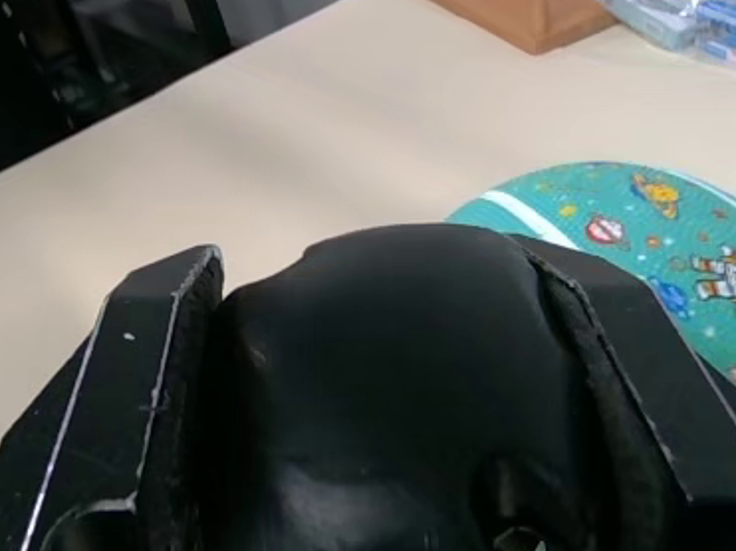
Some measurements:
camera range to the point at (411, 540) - 6.3 centimeters
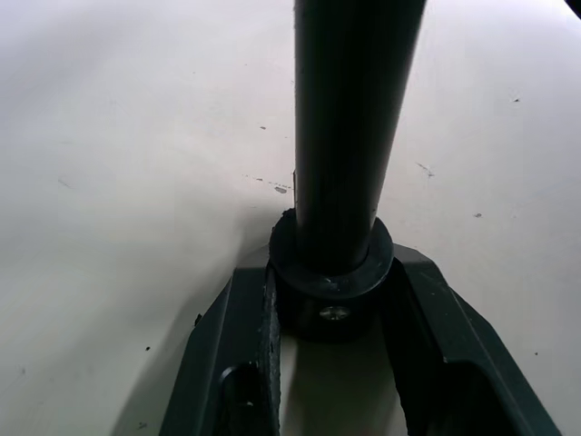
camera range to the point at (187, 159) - 13.9 centimeters
